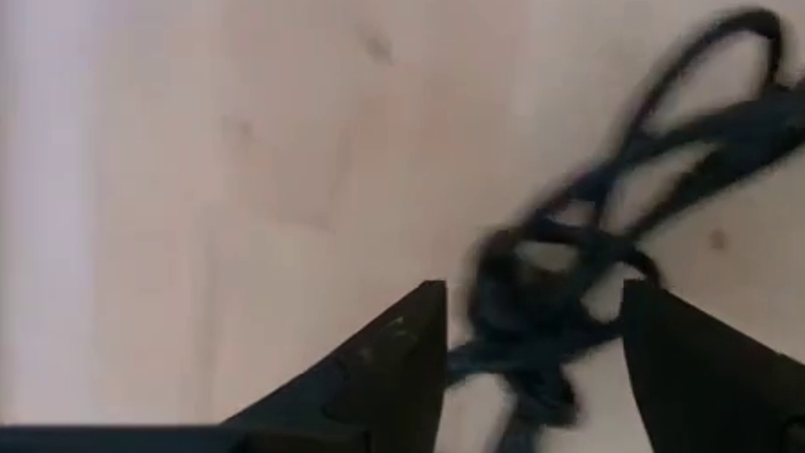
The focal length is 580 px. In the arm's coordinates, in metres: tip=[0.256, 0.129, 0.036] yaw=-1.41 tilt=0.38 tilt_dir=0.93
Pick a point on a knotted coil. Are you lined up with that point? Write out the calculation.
Knotted coil: pixel (538, 274)
Where the gripper would land: (557, 290)
Offset right in the image: about -0.006 m
Offset up in the image: about 0.003 m
Image right, in the arm's axes = (cos(yaw), sin(yaw)) = (cos(-1.41), sin(-1.41)) = (0.160, -0.987)
Image up, in the arm's axes = (-sin(yaw), cos(yaw)) = (0.987, 0.160)
Move = offset right * image right + offset up * image up = -0.006 * (0.160, -0.987) + 0.003 * (0.987, 0.160) = (0.002, 0.006) m
Goal = tip + move = (0.256, 0.129) + (0.002, 0.006) = (0.258, 0.135) m
Distance to move = sqrt(0.002^2 + 0.006^2) = 0.006 m
Lined up (within 0.02 m)? 0.006 < 0.02, so yes
